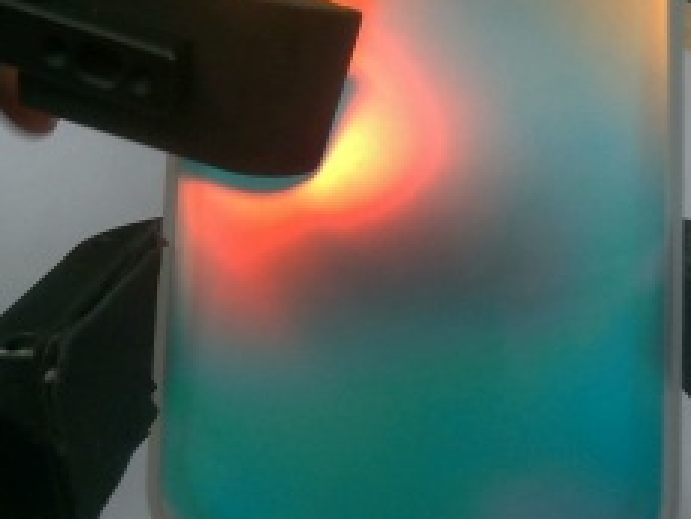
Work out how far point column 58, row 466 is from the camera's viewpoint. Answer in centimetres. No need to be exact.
7 cm
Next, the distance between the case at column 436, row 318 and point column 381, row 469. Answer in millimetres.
20 mm
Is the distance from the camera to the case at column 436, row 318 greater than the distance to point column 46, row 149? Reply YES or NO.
NO
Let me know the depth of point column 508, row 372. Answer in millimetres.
82 mm
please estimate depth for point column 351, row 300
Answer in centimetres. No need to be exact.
8 cm
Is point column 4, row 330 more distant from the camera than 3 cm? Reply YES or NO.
YES
